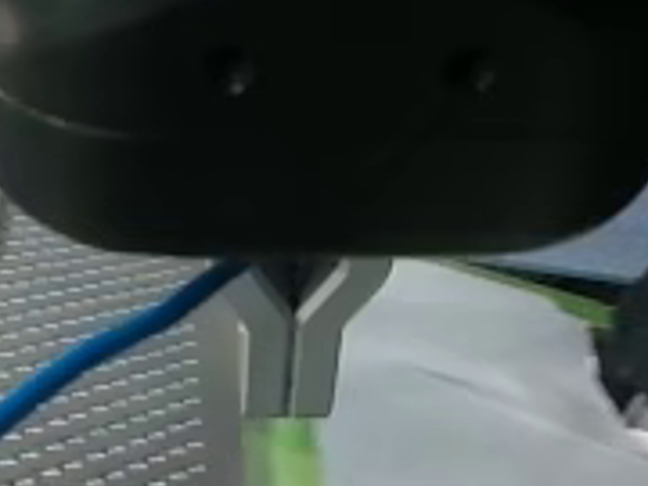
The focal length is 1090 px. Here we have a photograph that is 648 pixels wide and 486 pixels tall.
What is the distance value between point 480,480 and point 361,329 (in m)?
0.159

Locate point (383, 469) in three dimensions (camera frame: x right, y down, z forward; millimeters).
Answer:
(32, 120, 577)

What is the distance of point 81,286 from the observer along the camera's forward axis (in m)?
0.634

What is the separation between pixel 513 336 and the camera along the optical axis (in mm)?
830

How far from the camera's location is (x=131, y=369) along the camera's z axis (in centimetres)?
57.0

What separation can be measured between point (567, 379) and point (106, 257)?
13.70 inches

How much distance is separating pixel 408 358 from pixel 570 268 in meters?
0.302

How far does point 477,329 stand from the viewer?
2.674 feet

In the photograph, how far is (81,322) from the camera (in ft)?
1.953

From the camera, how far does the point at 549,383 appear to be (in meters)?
0.788

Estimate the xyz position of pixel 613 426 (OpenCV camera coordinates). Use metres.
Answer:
(0.200, 0.128, 0.780)

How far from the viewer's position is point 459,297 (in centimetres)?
86.4

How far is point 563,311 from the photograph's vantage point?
36.62 inches

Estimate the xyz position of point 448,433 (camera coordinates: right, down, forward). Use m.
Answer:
(0.073, 0.112, 0.644)

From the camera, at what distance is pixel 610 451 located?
0.720 m

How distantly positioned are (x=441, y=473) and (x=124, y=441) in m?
0.185
